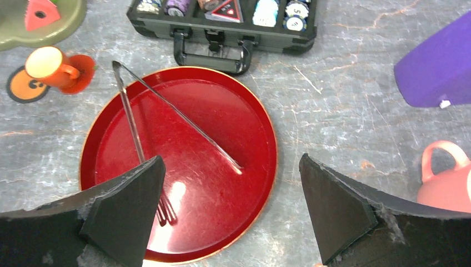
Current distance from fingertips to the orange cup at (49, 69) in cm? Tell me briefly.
It measures 40.2 centimetres.
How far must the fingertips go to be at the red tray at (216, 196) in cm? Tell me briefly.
22.1 centimetres from the fingertips.
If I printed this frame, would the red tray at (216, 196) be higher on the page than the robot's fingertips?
No.
